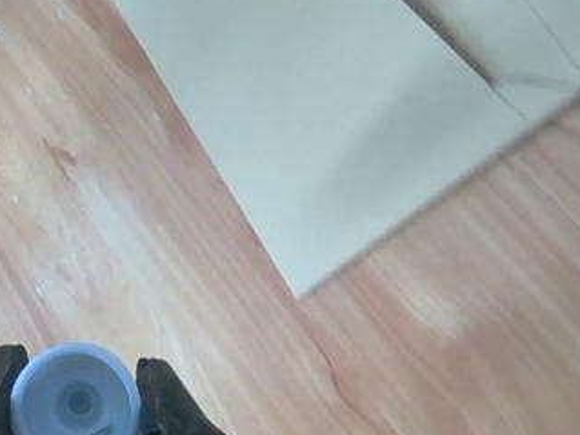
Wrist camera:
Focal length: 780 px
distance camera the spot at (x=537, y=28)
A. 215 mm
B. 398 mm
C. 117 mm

A

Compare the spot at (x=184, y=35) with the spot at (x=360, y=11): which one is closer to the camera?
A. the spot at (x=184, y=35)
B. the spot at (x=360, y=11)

B

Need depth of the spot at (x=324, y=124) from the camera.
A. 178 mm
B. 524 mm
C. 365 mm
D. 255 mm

D

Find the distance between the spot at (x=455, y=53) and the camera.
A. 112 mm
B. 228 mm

B

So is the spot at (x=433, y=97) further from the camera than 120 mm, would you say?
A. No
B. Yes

B

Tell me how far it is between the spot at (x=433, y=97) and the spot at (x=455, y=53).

13 mm

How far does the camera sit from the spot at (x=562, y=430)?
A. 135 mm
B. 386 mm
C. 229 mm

C

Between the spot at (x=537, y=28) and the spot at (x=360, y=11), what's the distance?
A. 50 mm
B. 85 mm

A

